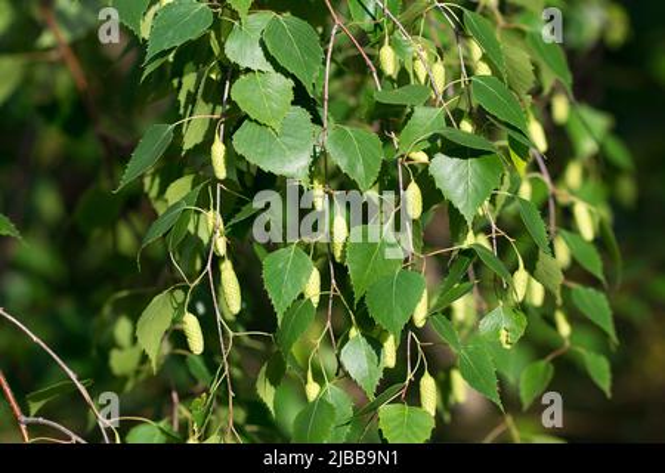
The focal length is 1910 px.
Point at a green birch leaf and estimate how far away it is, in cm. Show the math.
Pixel: (278, 144)
Opposite edges: (234, 145), (314, 144)
Apparent size = √((314 - 234)² + (145 - 144)²) = 80 px
Real size ≈ 3.6 cm
Depth = focal length × real size / apparent size = 1910 × 3.6 / 80 = 86.0 cm
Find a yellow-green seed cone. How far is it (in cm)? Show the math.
Pixel: (231, 287)
Opposite edges: (225, 259), (237, 314)
Apparent size = √((237 - 225)² + (314 - 259)²) = 56 px
Real size ≈ 2.6 cm
Depth = focal length × real size / apparent size = 1910 × 2.6 / 56 = 88.7 cm
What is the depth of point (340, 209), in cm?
86.8
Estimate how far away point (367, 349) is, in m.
0.864
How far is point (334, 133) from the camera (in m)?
0.871
